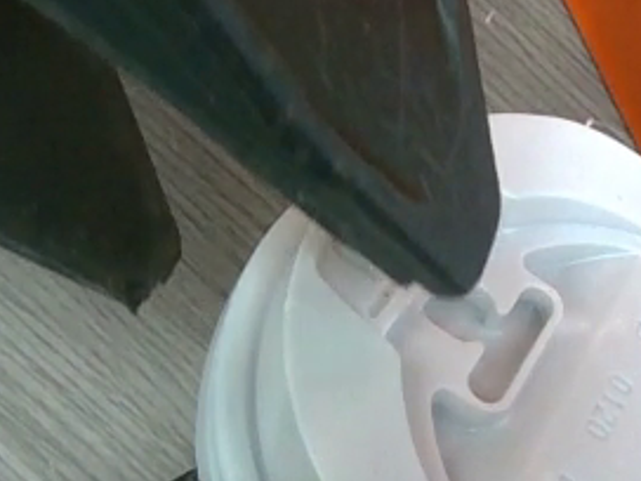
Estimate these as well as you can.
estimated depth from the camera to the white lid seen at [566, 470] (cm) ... 11.4
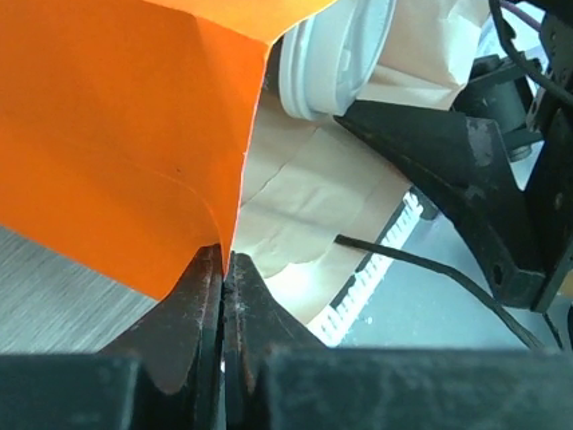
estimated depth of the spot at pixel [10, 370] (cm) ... 3.2
